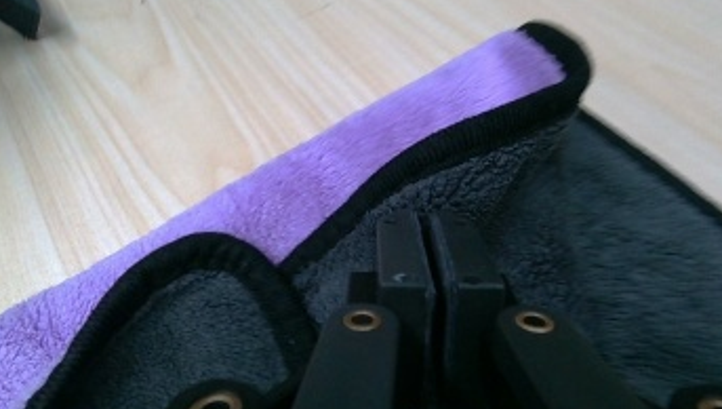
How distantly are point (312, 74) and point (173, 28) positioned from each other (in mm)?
78

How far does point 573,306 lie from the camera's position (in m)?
0.117

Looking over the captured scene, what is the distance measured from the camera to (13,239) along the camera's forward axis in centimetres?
16.3

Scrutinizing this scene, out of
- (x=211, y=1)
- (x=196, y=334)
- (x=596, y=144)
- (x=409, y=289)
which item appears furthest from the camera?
(x=211, y=1)

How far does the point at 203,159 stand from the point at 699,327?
17.3 centimetres

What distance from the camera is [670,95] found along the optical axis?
0.595 feet

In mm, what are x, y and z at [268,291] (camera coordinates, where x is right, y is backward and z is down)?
(-20, -98, 19)

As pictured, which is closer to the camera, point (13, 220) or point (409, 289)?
point (409, 289)

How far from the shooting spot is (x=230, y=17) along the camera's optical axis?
224 mm

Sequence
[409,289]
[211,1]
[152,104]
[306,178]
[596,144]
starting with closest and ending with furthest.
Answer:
[409,289], [306,178], [596,144], [152,104], [211,1]

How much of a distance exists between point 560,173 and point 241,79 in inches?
5.34

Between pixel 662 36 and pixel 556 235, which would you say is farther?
pixel 662 36

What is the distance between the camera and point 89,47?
21.9cm

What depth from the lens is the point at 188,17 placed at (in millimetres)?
227

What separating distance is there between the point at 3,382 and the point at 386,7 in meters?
0.203

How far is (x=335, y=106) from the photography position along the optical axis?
0.188 meters

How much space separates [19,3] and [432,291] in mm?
235

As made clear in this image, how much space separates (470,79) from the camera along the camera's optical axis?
5.82 inches

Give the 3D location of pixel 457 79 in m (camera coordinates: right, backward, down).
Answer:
(0.032, -0.149, -0.041)

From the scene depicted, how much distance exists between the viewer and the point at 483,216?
11.7 cm

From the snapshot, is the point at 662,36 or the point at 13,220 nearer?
the point at 13,220

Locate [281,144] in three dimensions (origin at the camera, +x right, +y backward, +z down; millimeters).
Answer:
(-31, -178, -23)

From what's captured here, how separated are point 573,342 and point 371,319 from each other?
2.9cm
